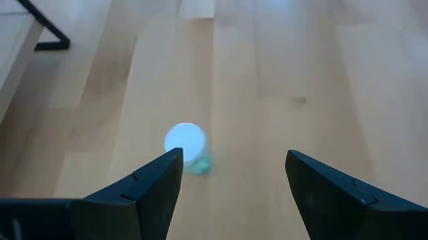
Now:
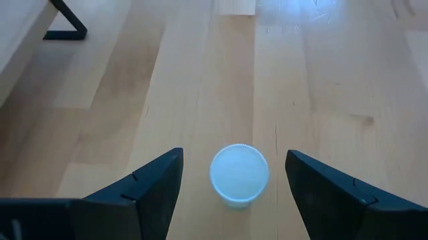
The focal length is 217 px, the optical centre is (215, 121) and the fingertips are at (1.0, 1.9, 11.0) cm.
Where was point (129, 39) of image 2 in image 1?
[108, 46]
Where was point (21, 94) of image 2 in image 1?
[21, 100]
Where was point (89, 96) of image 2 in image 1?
[77, 97]
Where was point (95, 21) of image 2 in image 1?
[77, 30]
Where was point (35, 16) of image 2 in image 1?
[25, 35]
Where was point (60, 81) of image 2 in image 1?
[52, 86]
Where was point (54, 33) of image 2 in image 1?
[42, 44]
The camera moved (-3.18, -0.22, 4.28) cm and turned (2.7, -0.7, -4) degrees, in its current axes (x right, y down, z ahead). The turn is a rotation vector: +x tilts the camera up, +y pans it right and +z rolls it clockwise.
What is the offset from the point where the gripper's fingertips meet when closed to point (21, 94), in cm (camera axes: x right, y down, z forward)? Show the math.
In image 1: (21, 100)
Lens distortion: small
With the camera's turn undone = (21, 100) rotated by (-2.7, 0.7, 4) degrees = (28, 97)
Disparity in x = 28 - 21 = 7 px, too small to triangulate
Estimated depth ~ 20.0 cm
Right of the camera ~ -18.2 cm
Down from the camera ~ -2.6 cm
From the fingertips = (right, down, depth) - fingertips = (-18.2, -2.6, 20.0) - (1.0, 1.9, 11.0) = (-19.2, -4.5, 9.0) cm
Would closing now pinch that exact spot? no
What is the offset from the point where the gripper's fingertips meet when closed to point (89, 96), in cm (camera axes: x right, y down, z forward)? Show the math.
In image 1: (77, 97)
Lens distortion: small
With the camera's turn undone = (77, 97) rotated by (-2.7, 0.7, 4) degrees = (83, 98)
Disparity in x = 83 - 89 = -6 px, too small to triangulate
Estimated depth ~ 19.4 cm
Right of the camera ~ -11.4 cm
Down from the camera ~ -2.3 cm
From the fingertips = (right, down, depth) - fingertips = (-11.4, -2.3, 19.4) - (1.0, 1.9, 11.0) = (-12.4, -4.2, 8.4) cm
Would closing now pinch that exact spot? no
